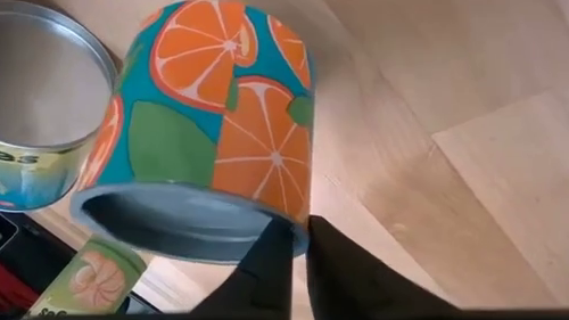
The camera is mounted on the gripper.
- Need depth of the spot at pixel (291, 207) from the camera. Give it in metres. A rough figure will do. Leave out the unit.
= 0.09
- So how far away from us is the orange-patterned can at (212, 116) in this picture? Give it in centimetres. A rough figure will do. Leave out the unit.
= 8
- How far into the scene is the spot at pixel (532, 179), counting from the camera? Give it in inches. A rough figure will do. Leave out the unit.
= 5
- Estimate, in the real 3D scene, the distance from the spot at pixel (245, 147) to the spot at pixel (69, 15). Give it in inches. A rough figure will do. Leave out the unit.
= 5
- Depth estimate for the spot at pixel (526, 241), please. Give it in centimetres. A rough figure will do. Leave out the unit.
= 15
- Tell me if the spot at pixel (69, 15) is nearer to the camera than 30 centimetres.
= Yes.
